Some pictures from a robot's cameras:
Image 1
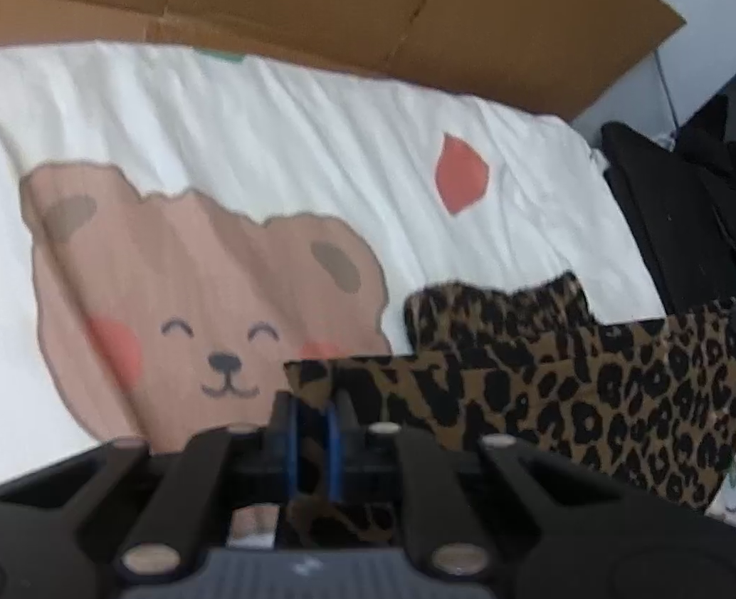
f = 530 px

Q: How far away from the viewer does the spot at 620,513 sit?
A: ~6.7 centimetres
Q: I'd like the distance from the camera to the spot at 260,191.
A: ~30.2 centimetres
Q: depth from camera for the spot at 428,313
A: ~27.5 centimetres
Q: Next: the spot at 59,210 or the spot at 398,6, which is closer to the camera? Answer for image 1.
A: the spot at 59,210
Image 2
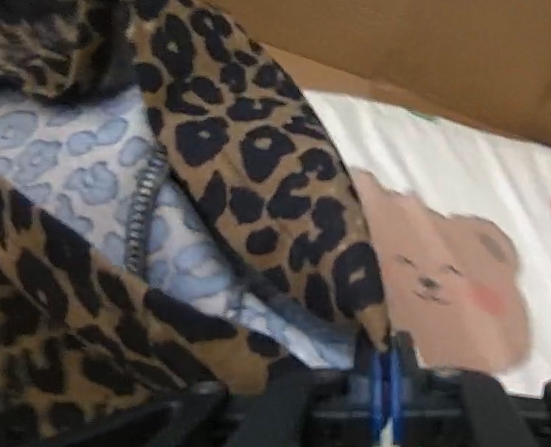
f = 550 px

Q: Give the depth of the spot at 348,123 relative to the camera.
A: ~57.3 centimetres
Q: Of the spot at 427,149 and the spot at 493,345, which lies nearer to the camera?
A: the spot at 493,345
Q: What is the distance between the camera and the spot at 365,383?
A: ~10.7 centimetres
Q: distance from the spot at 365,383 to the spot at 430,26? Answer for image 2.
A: ~61.1 centimetres
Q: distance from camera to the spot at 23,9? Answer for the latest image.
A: ~40.5 centimetres
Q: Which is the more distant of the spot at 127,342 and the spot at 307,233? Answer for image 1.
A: the spot at 307,233
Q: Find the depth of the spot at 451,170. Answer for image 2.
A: ~57.5 centimetres
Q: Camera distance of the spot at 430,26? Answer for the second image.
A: ~62.4 centimetres
